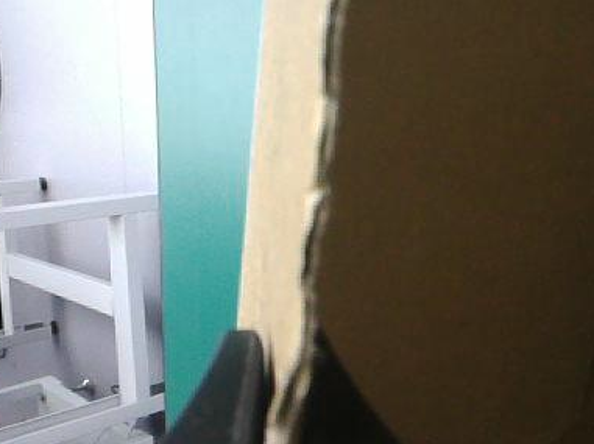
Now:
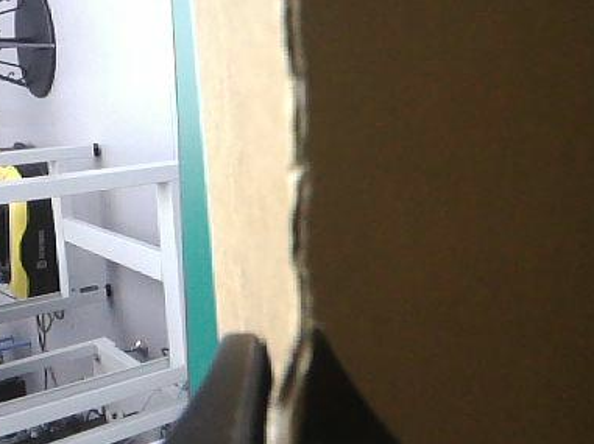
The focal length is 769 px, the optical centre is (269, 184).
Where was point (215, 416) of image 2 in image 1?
on the gripper
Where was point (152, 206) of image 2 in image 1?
[102, 240]
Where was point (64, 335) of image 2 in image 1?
[6, 375]
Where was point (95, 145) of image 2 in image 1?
[42, 179]
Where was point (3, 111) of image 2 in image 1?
out of view
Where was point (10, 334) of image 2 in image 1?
out of view
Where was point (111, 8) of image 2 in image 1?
[60, 41]
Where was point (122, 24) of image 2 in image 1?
[72, 56]
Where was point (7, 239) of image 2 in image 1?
out of view
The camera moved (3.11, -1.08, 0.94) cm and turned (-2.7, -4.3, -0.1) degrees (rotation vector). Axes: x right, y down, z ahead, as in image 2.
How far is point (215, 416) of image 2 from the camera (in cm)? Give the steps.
Same point in image 1: it moves with the camera, so can't triangulate
Estimated depth ≈ 8.9 cm
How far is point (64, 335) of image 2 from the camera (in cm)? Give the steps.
Same point in image 1: (6, 375)
Lens distortion: small
Without the rotation = (6, 375) rotated by (2.7, 4.3, 0.1) degrees = (71, 333)
Parallax in x = 71 - 64 = 7 px, too small to triangulate
Estimated depth ≈ 356.2 cm
